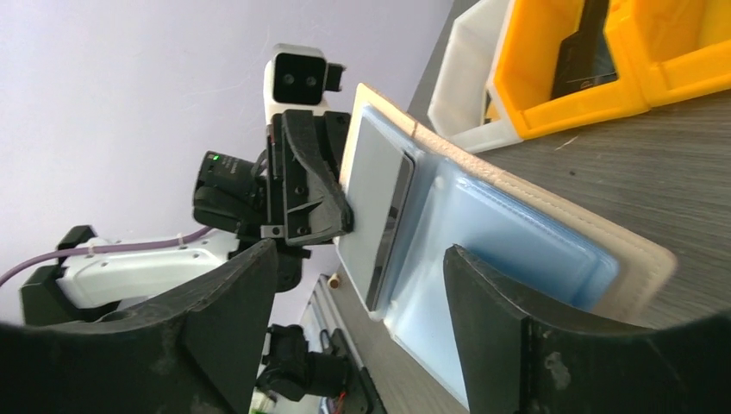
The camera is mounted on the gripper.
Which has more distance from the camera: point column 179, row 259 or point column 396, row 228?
point column 179, row 259

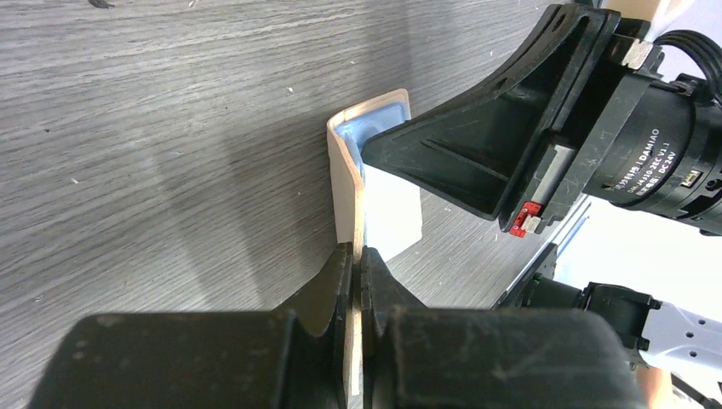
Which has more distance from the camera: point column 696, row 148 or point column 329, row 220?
point column 329, row 220

